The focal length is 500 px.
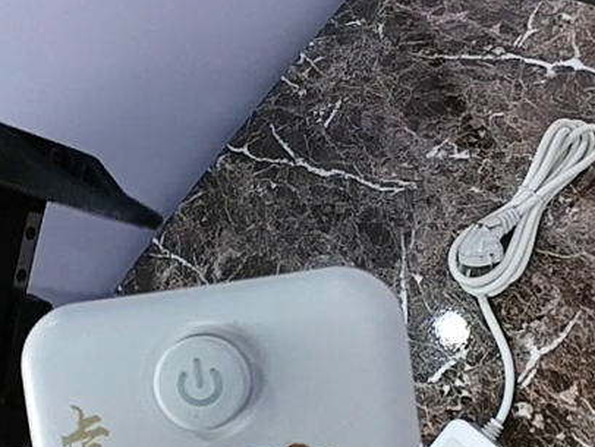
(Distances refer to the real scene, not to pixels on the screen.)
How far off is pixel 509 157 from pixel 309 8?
40.8 cm

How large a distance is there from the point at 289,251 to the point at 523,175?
24.4 centimetres

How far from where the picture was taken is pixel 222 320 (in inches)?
2.46

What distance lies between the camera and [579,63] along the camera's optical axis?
41.6cm

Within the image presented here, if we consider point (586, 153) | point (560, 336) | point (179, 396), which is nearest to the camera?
point (179, 396)

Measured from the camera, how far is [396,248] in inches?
17.60

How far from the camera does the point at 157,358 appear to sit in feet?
0.200

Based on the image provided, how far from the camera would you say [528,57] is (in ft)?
1.486

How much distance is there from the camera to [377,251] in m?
0.457

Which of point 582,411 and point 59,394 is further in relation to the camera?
point 582,411

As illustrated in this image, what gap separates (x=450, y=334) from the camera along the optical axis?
1.250 ft

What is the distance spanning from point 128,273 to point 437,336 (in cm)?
44.3

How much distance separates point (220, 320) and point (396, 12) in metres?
0.619

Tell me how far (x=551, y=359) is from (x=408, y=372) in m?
0.322

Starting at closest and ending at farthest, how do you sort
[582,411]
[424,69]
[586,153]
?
[582,411] → [586,153] → [424,69]

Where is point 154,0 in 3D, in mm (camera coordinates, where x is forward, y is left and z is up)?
(574, 173, 283)

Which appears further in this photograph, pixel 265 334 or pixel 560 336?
pixel 560 336

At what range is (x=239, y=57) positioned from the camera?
0.670 metres

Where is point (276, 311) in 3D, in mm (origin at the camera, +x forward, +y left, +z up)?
(63, 3, -11)

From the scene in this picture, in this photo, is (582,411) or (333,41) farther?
(333,41)

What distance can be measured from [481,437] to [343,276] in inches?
11.66

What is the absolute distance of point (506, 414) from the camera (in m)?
0.319

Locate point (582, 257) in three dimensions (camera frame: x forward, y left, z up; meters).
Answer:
(0.346, -0.220, -0.022)
